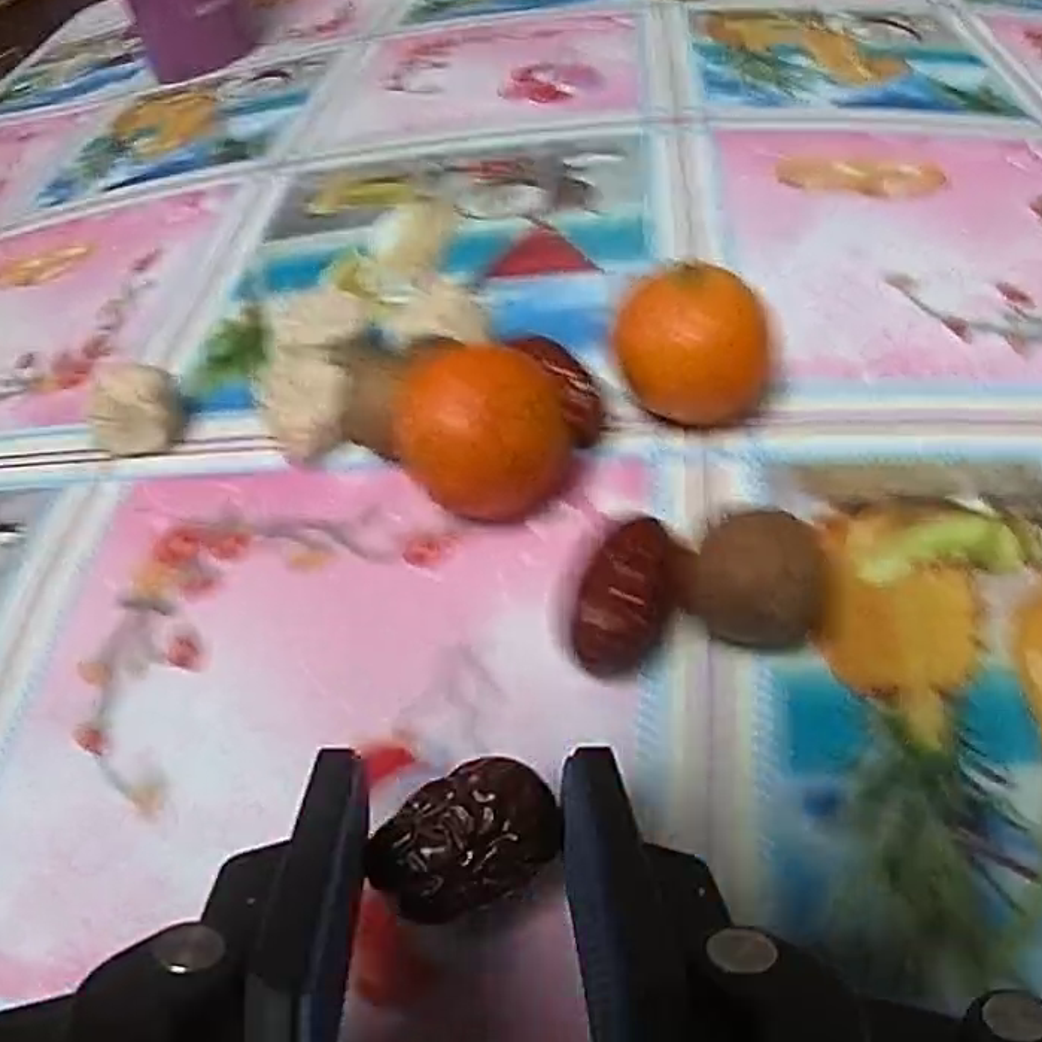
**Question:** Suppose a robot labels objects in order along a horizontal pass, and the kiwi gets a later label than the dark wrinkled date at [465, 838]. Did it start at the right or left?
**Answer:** left

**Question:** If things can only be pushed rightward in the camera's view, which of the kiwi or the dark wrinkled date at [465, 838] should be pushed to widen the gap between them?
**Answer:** the kiwi

